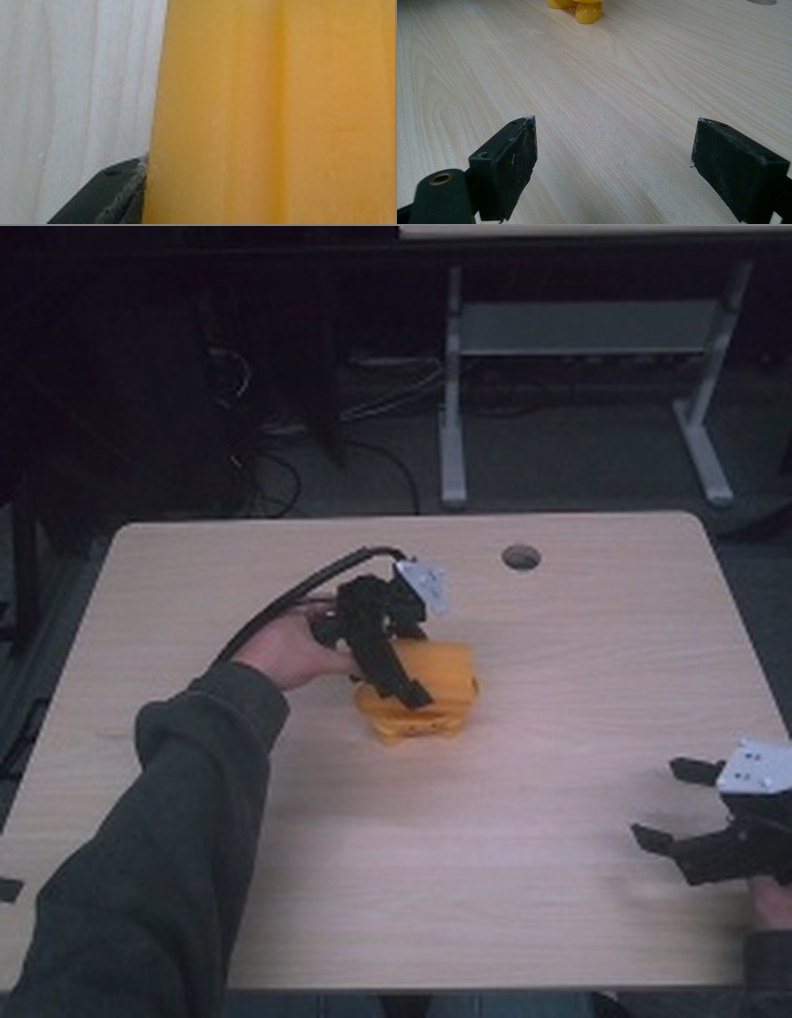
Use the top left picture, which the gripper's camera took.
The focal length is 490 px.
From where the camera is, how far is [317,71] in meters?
0.086

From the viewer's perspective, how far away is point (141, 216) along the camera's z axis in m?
0.084

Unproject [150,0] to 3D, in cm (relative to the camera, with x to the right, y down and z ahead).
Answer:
(-1.8, -4.5, 21.3)

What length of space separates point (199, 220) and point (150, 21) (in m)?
0.142

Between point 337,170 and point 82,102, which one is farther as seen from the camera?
point 82,102

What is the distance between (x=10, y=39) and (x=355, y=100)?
0.172 m

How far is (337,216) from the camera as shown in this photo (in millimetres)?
77

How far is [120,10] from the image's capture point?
21.4 cm

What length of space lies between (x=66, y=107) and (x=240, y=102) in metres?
0.132

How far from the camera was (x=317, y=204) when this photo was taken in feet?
0.256

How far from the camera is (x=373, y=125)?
0.265ft

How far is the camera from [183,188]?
84 mm

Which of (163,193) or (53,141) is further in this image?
(53,141)

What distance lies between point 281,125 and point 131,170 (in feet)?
0.090

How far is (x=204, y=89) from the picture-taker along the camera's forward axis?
0.293 ft

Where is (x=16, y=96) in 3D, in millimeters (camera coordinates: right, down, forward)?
(-70, -5, 211)

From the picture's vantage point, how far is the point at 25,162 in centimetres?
20.3

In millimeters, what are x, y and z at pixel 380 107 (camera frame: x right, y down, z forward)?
(32, -1, 82)

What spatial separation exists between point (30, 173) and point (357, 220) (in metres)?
0.154
